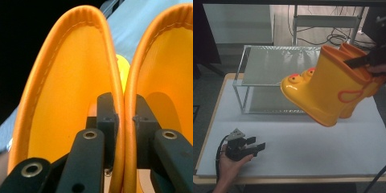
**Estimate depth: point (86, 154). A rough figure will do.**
around 6 cm

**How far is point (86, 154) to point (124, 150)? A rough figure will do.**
around 3 cm

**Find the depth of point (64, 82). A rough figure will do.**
around 20 cm

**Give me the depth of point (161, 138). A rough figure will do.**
around 7 cm

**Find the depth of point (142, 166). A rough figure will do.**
around 8 cm

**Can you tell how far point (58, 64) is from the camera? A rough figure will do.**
around 20 cm

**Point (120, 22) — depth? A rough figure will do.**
around 74 cm

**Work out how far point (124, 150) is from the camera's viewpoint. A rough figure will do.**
around 8 cm

